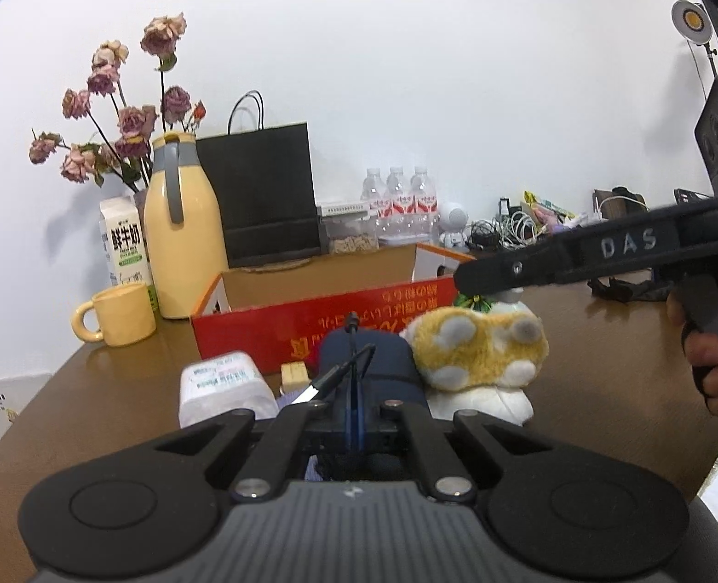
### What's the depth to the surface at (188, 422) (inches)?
~7.0 in

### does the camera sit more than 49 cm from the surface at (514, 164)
yes

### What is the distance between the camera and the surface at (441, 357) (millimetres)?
~219 mm

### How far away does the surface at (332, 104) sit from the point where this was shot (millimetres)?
~745 mm

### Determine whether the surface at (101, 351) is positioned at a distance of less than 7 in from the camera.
no

